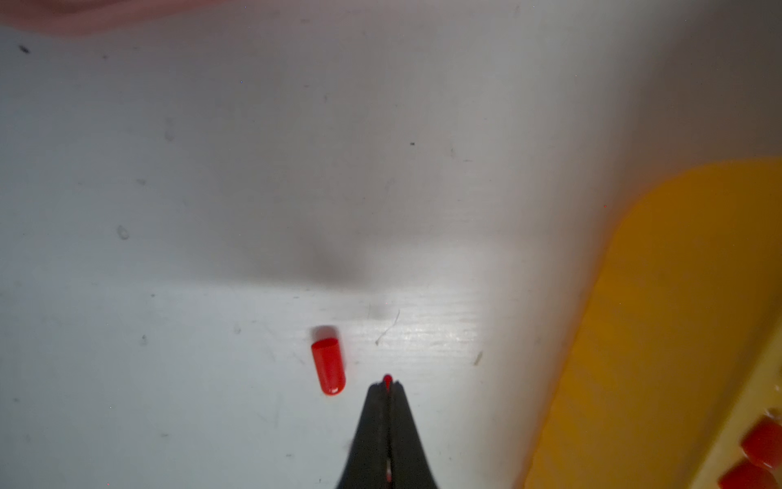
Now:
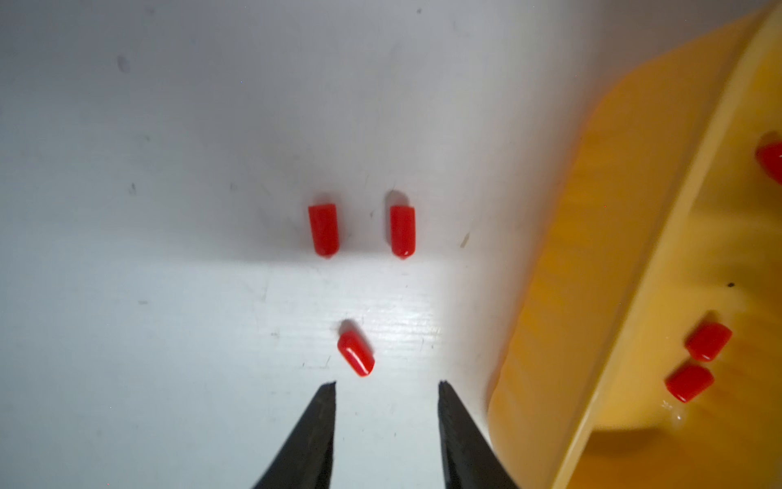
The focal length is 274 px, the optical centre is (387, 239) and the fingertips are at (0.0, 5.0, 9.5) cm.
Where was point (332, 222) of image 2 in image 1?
[336, 358]
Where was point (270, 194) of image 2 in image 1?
[273, 333]
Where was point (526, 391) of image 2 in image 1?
out of view
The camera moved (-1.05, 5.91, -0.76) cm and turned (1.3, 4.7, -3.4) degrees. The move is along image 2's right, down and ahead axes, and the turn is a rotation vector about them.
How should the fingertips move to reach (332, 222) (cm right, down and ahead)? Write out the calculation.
Match in image 1: (336, 358)
Lens distortion: small
Without the rotation = (336, 358) rotated by (-1.3, -4.7, 3.4) degrees = (304, 364)
Parallax in y = 364 - 222 = 142 px
Pixels from centre = 364 - 239 = 125 px
Depth = (focal length * move down - pixels from centre * move ahead) / parallax = (274 * 5.91 - 125 * (-0.76)) / 142 = (1619.34 - (-95)) / 142 = 1714.34 / 142 = 12.1 cm
Right of the camera = (x - centre x) * depth / focal length = (332 - 387) * 12.1 / 274 = -2.4 cm
Down from the camera = (y - centre y) * depth / focal length = (222 - 239) * 12.1 / 274 = -0.8 cm
Offset = (right, down, depth) - fingertips = (-2.4, -0.8, 12.1) - (0.0, 5.0, 9.5) = (-2.4, -5.8, 2.6) cm
If I closed now, would that point be between the fingertips? no
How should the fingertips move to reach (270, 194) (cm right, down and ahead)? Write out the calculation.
Match in image 1: (273, 333)
Lens distortion: small
Without the rotation = (273, 333) rotated by (-1.3, -4.7, 3.4) degrees = (239, 336)
Parallax in y = 336 - 194 = 142 px
Pixels from centre = 336 - 239 = 97 px
Depth = (focal length * move down - pixels from centre * move ahead) / parallax = (274 * 5.91 - 97 * (-0.76)) / 142 = (1619.34 - (-73.72)) / 142 = 1693.06 / 142 = 11.9 cm
Right of the camera: about -5.1 cm
Down from the camera: about -1.8 cm
Offset = (right, down, depth) - fingertips = (-5.1, -1.8, 11.9) - (0.0, 5.0, 9.5) = (-5.1, -6.8, 2.4) cm
If I closed now, would that point be between the fingertips? no
